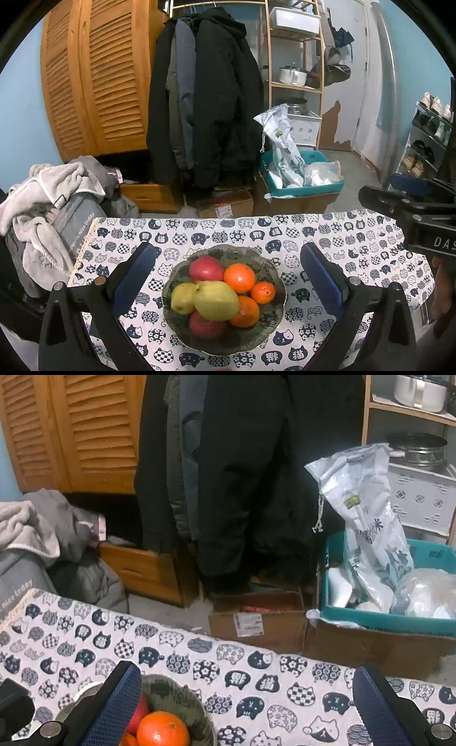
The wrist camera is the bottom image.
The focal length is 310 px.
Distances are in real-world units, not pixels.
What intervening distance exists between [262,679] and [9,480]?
4.174 ft

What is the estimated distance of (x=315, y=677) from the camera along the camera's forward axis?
41.7 centimetres

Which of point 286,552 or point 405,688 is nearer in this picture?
point 405,688

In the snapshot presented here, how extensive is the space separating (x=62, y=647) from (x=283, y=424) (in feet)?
2.015

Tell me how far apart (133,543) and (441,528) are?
0.987 metres

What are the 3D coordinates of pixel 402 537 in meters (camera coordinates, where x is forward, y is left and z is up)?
(0.671, -0.421, 0.061)

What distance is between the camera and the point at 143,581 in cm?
107.4

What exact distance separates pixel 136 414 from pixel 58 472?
42.3 centimetres

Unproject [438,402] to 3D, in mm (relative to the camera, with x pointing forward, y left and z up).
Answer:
(604, -539, 432)

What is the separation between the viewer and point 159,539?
79.2cm

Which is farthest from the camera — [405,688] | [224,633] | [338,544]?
[224,633]

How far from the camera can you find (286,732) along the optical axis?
1.166ft

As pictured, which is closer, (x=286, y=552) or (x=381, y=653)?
(x=381, y=653)

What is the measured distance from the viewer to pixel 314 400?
57.2 centimetres

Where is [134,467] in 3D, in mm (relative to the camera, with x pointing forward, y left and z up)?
(821, 262, 261)

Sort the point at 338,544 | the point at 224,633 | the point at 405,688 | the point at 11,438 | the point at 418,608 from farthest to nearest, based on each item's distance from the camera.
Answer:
the point at 11,438
the point at 224,633
the point at 338,544
the point at 418,608
the point at 405,688

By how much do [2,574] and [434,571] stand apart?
0.942m

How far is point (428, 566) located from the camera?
69.9 cm

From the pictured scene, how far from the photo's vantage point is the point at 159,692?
1.430 feet

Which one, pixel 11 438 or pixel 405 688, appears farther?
pixel 11 438

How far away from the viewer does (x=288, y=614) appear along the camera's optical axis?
0.826 m

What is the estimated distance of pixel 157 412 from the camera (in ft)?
2.112

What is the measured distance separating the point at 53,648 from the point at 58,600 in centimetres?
11.2
